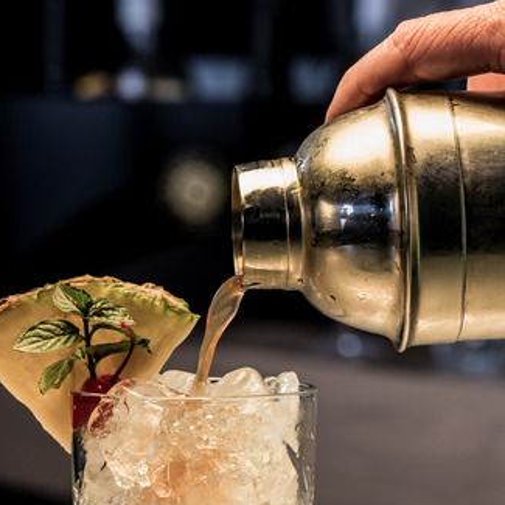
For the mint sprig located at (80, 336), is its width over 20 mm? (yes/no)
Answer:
Yes.
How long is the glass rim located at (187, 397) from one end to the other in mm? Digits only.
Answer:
81
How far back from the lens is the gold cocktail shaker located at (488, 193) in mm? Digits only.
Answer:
751
